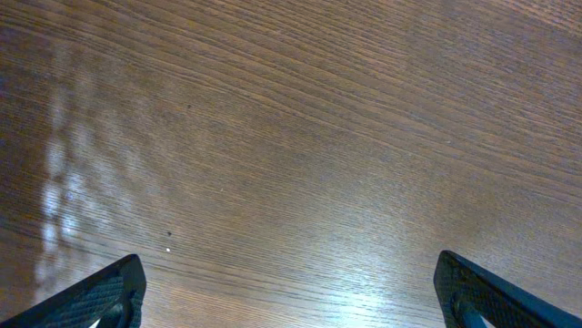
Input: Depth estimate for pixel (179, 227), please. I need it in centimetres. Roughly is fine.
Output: About 24 centimetres from the camera.
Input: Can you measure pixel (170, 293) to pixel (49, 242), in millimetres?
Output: Around 109 millimetres.
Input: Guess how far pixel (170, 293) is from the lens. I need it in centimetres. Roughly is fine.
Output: Estimated at 26 centimetres.
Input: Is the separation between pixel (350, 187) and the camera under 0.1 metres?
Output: no
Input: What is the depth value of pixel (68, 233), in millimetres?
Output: 243 millimetres from the camera.
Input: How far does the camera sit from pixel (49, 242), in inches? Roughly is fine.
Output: About 10 inches.
